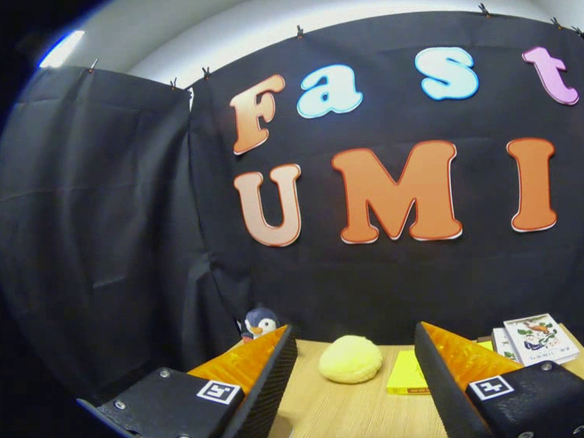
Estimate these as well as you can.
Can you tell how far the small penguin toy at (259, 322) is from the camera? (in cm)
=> about 67.0 cm
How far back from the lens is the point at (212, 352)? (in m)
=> about 1.023 m
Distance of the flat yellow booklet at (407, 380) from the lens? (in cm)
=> about 44.1 cm
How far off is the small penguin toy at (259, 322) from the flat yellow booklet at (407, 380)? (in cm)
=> about 43.5 cm
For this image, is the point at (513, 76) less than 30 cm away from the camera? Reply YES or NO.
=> NO
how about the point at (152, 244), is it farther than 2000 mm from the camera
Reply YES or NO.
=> NO
